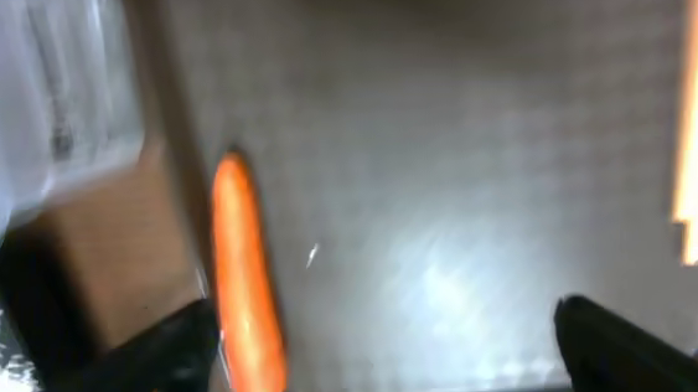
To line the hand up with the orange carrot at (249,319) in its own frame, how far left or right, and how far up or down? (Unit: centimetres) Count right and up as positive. [-7.6, -9.6]
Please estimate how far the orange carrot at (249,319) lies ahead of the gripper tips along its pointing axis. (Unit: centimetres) 9.3
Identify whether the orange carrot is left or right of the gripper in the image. left
